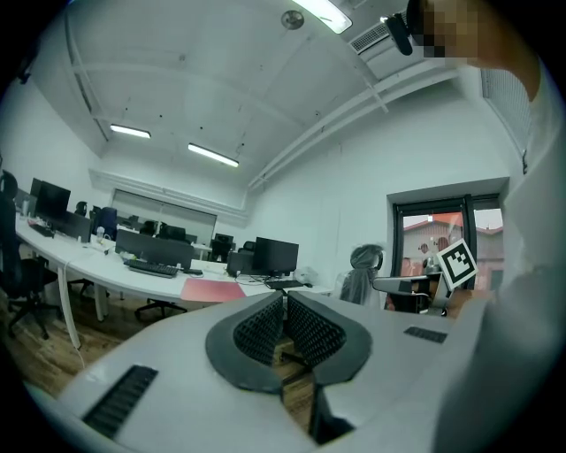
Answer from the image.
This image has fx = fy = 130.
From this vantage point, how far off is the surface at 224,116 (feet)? 7.0
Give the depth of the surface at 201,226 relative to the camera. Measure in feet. 12.7
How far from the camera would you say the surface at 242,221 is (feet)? 14.9
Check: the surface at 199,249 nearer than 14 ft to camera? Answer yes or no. yes
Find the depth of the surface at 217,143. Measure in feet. 9.7
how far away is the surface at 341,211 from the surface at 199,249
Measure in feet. 11.3
